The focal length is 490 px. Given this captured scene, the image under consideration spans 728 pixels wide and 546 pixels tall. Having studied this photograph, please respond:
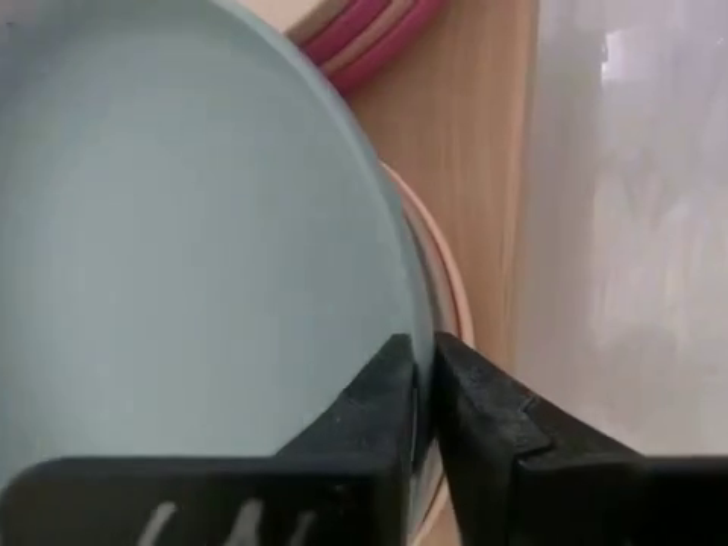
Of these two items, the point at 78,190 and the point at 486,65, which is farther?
the point at 486,65

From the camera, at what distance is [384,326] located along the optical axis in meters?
0.110

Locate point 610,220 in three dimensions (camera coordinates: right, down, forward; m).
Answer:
(0.141, -0.030, 0.275)

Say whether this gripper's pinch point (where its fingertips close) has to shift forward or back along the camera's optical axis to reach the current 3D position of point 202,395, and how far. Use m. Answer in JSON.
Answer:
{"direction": "forward", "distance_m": 0.027}

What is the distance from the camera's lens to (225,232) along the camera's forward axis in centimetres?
12.8

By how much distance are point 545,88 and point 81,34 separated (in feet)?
0.853

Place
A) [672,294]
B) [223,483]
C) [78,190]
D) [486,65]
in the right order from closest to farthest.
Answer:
1. [223,483]
2. [78,190]
3. [486,65]
4. [672,294]

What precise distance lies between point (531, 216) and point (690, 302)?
98 mm

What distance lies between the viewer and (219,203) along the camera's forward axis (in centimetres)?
12.7

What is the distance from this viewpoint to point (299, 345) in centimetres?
12.1

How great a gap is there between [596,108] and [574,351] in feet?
0.472

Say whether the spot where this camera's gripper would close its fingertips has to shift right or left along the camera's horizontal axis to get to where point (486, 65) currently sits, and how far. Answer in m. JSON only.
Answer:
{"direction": "right", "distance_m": 0.028}

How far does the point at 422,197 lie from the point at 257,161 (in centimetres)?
7.1

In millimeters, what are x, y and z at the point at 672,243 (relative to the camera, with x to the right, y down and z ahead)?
(167, -16, 259)

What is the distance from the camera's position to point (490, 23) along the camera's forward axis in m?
0.169

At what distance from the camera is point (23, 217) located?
0.502 feet

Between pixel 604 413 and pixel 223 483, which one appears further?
pixel 604 413

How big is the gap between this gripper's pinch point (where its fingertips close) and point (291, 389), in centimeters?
3.6

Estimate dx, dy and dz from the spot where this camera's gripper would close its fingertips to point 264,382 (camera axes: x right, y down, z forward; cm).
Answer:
(-3.9, 0.8, 1.8)

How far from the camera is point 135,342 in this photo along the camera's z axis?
5.67 inches

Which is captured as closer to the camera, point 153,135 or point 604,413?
point 153,135

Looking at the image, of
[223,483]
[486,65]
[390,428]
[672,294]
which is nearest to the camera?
[223,483]

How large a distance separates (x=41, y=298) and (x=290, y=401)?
0.091 m

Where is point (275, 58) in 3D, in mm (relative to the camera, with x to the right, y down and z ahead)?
(-20, -49, 112)

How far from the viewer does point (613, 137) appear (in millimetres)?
280

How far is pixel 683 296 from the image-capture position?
253 millimetres

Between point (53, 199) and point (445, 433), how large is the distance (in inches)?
5.21
